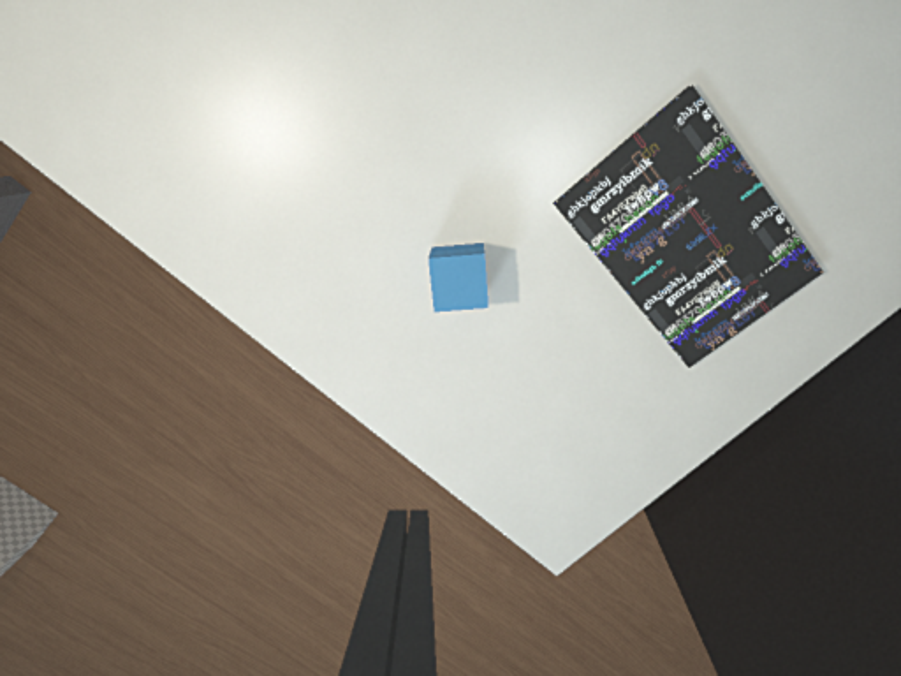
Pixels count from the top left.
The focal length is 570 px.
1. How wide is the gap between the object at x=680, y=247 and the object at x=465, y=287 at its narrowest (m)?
~0.065 m
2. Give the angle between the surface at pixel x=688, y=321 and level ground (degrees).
~0 deg
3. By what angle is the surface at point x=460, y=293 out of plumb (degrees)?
~90 deg
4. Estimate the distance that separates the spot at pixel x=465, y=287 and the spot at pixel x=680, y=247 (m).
~0.182 m
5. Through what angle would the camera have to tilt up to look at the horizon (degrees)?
~69 deg
